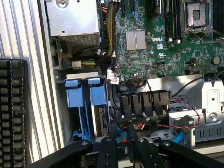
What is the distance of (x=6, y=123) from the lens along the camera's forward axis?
1.051 feet

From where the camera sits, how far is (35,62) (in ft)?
1.142

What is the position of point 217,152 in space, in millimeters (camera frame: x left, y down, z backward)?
(-168, 109, -230)

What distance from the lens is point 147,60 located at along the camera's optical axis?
352 mm

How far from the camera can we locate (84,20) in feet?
0.617

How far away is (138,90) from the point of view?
369mm

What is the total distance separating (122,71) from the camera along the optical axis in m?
0.350

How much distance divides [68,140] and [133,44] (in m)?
0.239

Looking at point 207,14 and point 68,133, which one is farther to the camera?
point 207,14

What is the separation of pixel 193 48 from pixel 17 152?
1.612 feet

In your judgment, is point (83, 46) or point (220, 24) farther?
point (220, 24)

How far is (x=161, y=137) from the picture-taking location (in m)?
0.283

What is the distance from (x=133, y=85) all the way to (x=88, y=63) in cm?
13.0

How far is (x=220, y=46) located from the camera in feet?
1.209

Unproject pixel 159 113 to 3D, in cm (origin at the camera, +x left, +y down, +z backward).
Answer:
(-9.3, 5.8, -28.5)

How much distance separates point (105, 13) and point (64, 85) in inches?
7.22

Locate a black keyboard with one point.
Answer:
(7, 113)

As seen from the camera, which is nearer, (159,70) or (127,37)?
(127,37)
